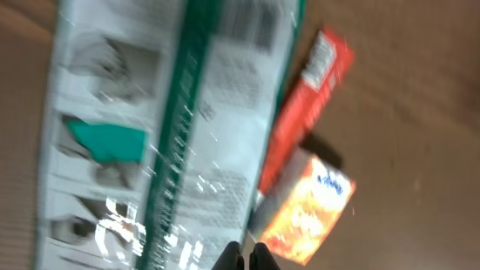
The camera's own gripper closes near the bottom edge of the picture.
### Am I closer to the barcode @ (x=251, y=16) or to the green packet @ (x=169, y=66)?
a: the green packet b: the barcode
a

